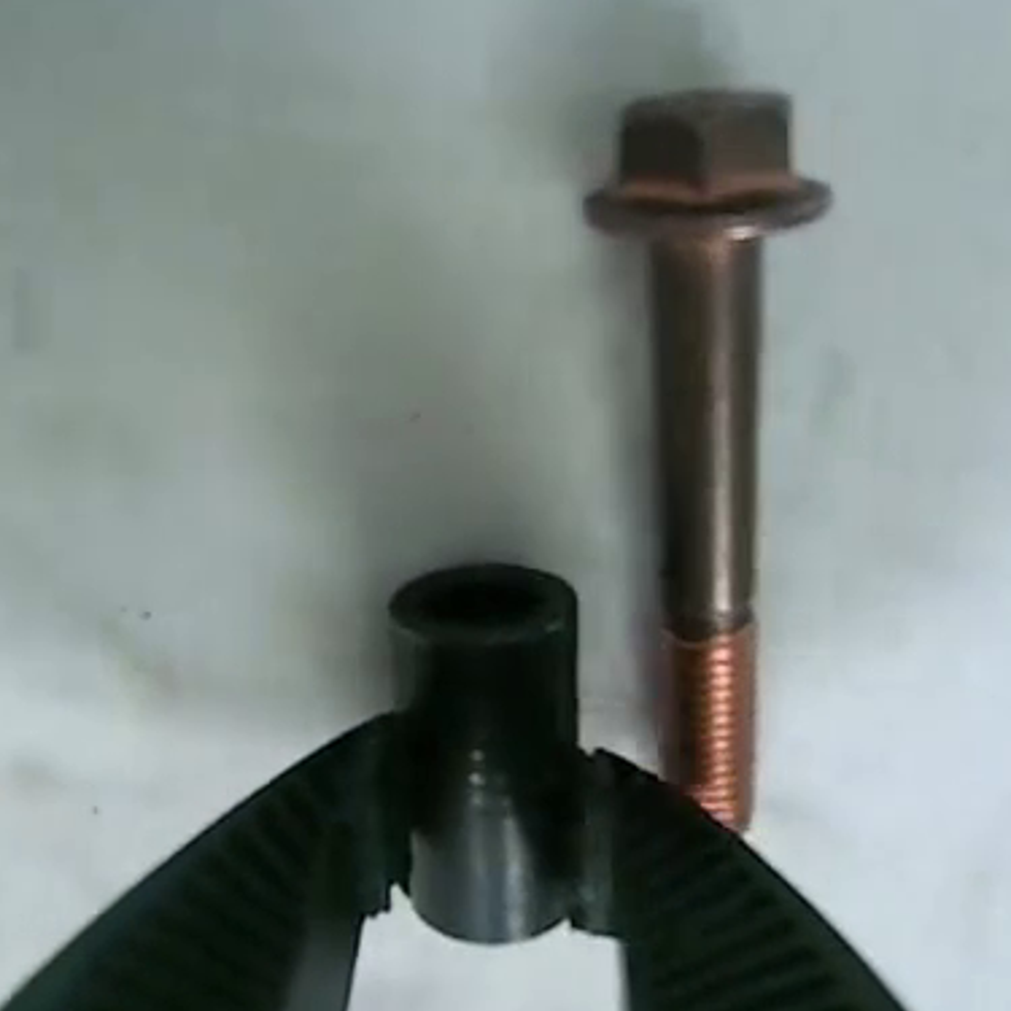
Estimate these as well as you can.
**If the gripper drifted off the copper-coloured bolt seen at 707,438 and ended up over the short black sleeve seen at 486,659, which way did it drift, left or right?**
Left.

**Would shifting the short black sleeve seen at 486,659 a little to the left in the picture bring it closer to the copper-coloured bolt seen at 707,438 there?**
No.

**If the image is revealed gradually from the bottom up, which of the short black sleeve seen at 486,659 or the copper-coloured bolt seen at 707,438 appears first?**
The short black sleeve.

